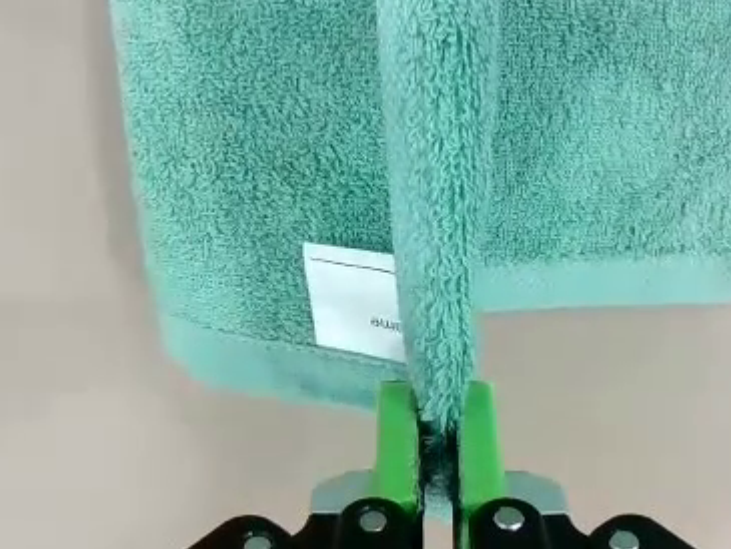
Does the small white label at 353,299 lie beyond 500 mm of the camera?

No

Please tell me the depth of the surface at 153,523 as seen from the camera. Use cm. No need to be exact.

29

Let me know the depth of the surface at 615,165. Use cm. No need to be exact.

21

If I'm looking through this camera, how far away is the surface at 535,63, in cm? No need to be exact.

20

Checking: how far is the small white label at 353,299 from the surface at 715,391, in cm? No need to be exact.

15

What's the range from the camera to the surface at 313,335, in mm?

234

